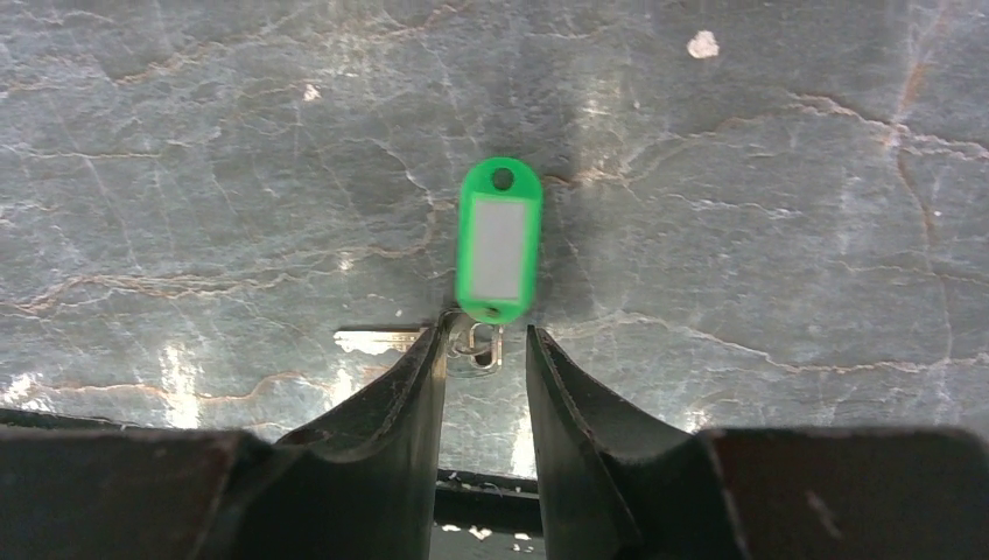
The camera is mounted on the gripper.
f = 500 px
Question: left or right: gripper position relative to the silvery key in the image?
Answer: right

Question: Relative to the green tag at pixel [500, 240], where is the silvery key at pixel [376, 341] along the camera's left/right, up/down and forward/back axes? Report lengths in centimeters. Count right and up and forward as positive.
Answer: (-3.9, -2.9, +3.9)

